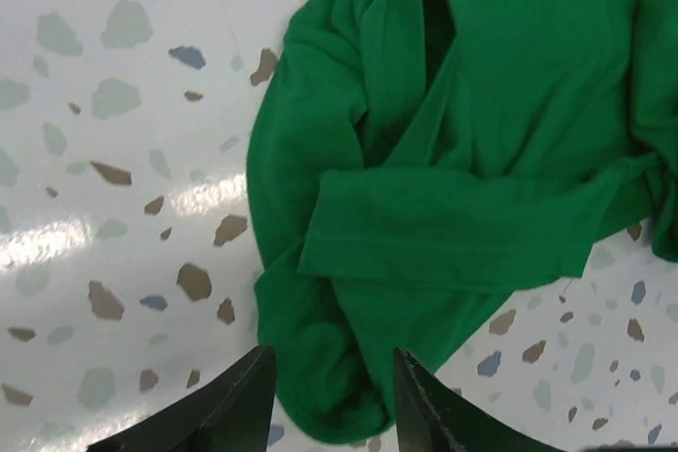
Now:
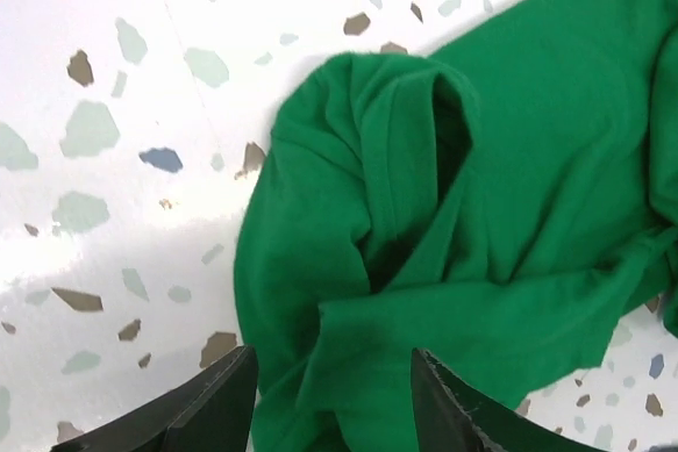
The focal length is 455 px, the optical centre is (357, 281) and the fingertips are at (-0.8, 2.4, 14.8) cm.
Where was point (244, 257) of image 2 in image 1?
[257, 146]
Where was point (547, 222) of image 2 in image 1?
[532, 136]
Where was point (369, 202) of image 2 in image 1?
[366, 89]
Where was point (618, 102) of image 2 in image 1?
[600, 33]
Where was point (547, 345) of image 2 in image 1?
[527, 241]
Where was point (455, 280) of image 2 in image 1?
[442, 167]
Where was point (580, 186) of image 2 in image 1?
[564, 106]
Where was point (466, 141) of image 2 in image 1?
[452, 31]
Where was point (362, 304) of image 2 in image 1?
[356, 175]
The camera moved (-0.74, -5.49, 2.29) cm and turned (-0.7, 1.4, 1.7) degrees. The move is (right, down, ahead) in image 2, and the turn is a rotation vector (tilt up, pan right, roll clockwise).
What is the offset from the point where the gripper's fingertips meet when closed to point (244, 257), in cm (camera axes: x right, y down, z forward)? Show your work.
Match in image 1: (257, 146)
Lens distortion: small
Corrected for the turn = (257, 146) rotated by (0.7, -1.4, -1.7) degrees = (241, 142)
Disparity in y = 142 - 257 = -115 px
Pixels from centre = 142 - 281 = -139 px
Depth = (focal length * move down - pixels from centre * move ahead) / disparity = (455 * (-5.49) - (-139) * 2.29) / (-115) = (-2497.95 - (-318.31)) / (-115) = -2179.64 / (-115) = 19.0 cm
Right of the camera = (x - centre x) * depth / focal length = (244 - 357) * 19.0 / 455 = -4.7 cm
Down from the camera = (y - centre y) * depth / focal length = (257 - 281) * 19.0 / 455 = -1.0 cm
Offset = (right, down, depth) - fingertips = (-4.7, -1.0, 19.0) - (-0.8, 2.4, 14.8) = (-3.9, -3.4, 4.2) cm
If I closed now, would that point be between the fingertips? no
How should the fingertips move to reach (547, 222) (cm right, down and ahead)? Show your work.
Match in image 1: (532, 136)
Lens distortion: small
Corrected for the turn = (532, 136) rotated by (0.7, -1.4, -1.7) degrees = (516, 126)
Disparity in y = 126 - 222 = -96 px
Pixels from centre = 126 - 281 = -155 px
Depth = (focal length * move down - pixels from centre * move ahead) / disparity = (455 * (-5.49) - (-155) * 2.29) / (-96) = (-2497.95 - (-354.95)) / (-96) = -2143 / (-96) = 22.3 cm
Right of the camera = (x - centre x) * depth / focal length = (547 - 357) * 22.3 / 455 = 9.3 cm
Down from the camera = (y - centre y) * depth / focal length = (222 - 281) * 22.3 / 455 = -2.9 cm
Offset = (right, down, depth) - fingertips = (9.3, -2.9, 22.3) - (-0.8, 2.4, 14.8) = (10.1, -5.3, 7.5) cm
If I closed now, would that point be between the fingertips? no
